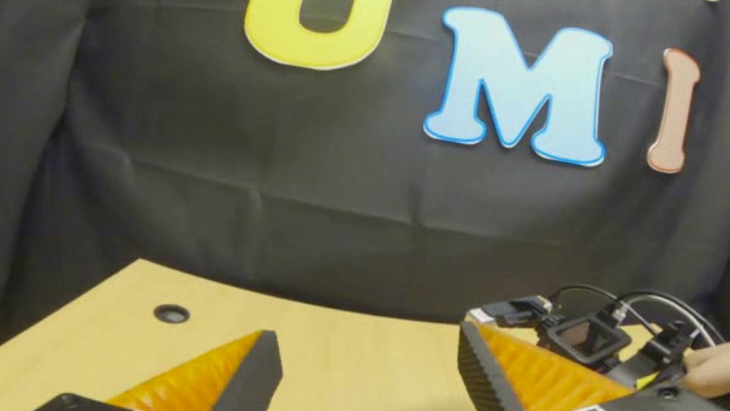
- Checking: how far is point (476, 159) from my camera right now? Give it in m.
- 0.754 metres from the camera.
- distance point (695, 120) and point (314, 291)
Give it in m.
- Somewhere around 1.084 metres.
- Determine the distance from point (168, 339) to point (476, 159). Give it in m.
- 0.669 metres
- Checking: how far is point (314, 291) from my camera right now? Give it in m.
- That's 0.801 metres.
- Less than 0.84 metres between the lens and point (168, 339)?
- yes
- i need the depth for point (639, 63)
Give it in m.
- Looks like 0.707 metres.
